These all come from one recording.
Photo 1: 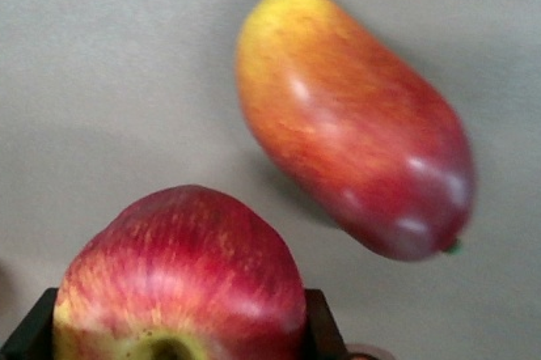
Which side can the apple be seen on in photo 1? left
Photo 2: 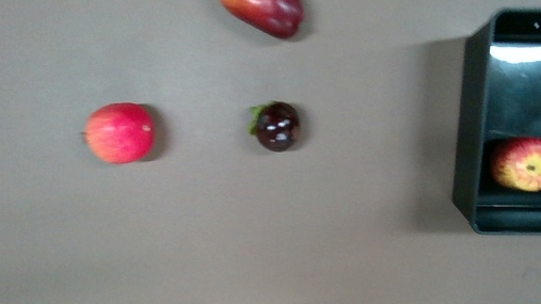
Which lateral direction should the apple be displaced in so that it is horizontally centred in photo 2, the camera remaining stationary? left
